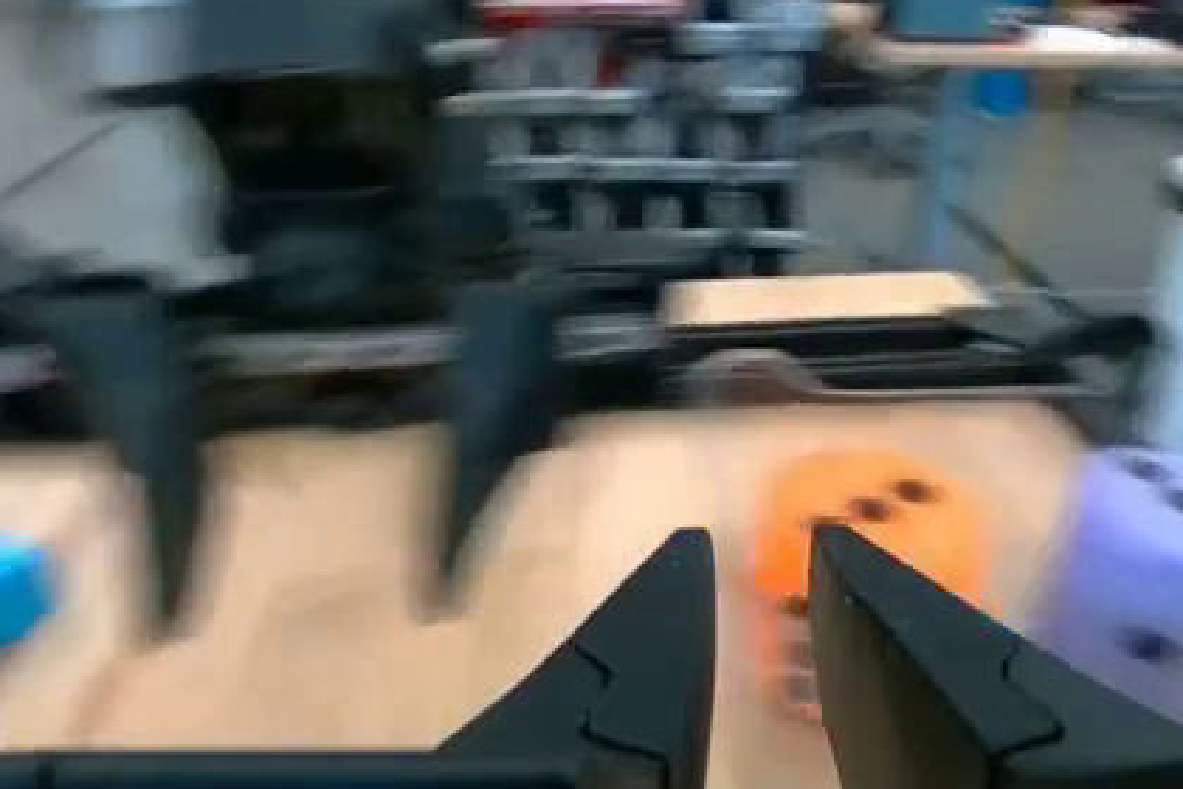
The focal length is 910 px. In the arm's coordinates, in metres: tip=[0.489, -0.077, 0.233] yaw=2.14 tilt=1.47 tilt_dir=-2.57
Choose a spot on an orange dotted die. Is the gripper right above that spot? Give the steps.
Orange dotted die: at (868, 488)
Where the gripper would land: below the picture
Gap right in the picture ≈ 0.066 m
Gap up in the picture ≈ 0.212 m
Picture right, in the arm's axes = (cos(yaw), sin(yaw)) = (cos(2.14), sin(2.14)) = (-0.539, 0.842)
Picture up, in the arm's axes = (-sin(yaw), cos(yaw)) = (-0.842, -0.539)
Move = gap right × picture right + gap up × picture up = 0.066 × (-0.539, 0.842) + 0.212 × (-0.842, -0.539) = (-0.214, -0.059) m
New position = tip + move = (0.489, -0.077) + (-0.214, -0.059) = (0.275, -0.136) m
Distance to move = √((-0.214)² + (-0.059)²) = 0.222 m
Lined up (within 0.02 m)? 0.222 ≥ 0.02, so no
